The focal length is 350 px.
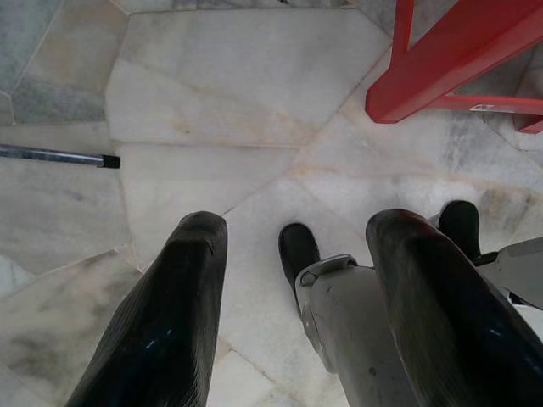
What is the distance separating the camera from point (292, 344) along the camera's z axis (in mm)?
643

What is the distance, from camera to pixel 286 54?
2.079 feet

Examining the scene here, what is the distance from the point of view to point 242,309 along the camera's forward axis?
2.106 feet

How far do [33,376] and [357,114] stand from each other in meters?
0.78

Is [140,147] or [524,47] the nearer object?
[524,47]

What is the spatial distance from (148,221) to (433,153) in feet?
1.77

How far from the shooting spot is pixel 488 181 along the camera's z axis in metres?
0.65

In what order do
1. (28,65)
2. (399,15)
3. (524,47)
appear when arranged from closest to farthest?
(524,47) → (399,15) → (28,65)

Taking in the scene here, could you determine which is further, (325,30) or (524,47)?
(325,30)

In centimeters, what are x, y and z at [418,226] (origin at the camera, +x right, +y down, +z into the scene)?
(3.5, 0.6, 8.4)

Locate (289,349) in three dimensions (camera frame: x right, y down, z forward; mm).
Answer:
(27, 275, 644)

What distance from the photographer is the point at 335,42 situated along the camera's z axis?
0.63 m

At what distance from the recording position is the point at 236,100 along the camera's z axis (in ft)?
2.08

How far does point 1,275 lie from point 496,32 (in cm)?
83.1

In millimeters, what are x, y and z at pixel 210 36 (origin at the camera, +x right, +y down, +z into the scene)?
(-118, -302, 630)

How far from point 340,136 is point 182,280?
1.995ft

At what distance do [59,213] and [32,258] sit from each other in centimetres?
9.8

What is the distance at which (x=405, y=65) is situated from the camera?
50.2 cm

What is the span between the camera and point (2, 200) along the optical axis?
0.63 m

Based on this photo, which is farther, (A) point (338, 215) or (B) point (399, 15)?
(A) point (338, 215)

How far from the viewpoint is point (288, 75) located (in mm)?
635

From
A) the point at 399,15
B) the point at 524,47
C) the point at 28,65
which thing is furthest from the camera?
the point at 28,65

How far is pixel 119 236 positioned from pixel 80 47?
352mm
